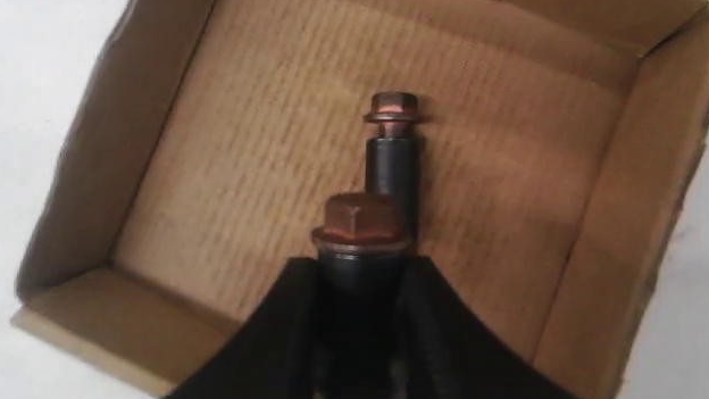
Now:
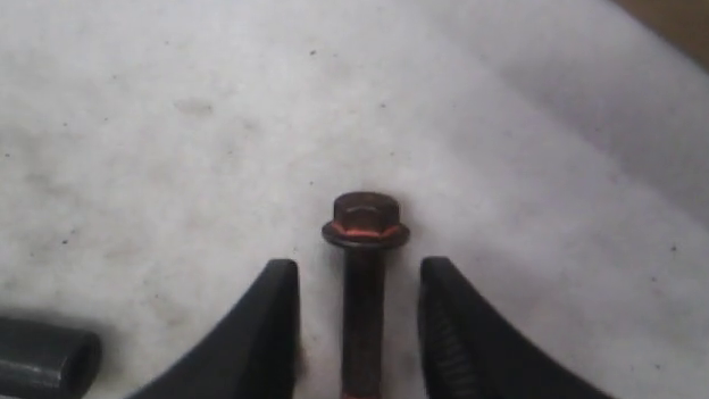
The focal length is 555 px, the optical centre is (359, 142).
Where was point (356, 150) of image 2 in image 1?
out of view
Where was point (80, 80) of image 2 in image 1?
out of view
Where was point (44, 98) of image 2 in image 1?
out of view
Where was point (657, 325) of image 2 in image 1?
out of view
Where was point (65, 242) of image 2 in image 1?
out of view
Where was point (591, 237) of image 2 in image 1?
out of view
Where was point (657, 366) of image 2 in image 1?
out of view
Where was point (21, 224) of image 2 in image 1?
out of view
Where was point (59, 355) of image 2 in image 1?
out of view
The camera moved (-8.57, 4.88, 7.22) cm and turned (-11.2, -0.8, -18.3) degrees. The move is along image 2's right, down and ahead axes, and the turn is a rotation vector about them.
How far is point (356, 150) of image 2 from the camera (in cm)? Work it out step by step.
Same point in image 1: out of view, so can't triangulate
Depth by eye ≈ 13.7 cm
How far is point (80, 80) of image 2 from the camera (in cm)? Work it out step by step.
Same point in image 1: out of view, so can't triangulate
Depth by eye ≈ 14.2 cm
